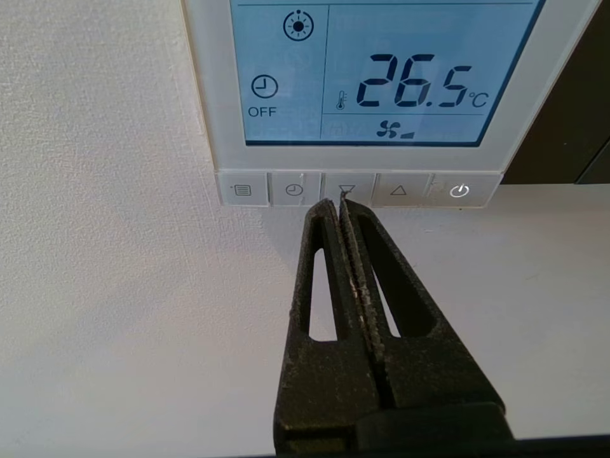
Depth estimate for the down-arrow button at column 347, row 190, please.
5.0 in
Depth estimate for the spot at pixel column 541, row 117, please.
4.6 in
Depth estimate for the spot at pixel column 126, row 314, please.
8.8 in
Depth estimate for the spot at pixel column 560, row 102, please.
4.5 in
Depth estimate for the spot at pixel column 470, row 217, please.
6.9 in
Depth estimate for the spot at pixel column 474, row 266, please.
7.9 in
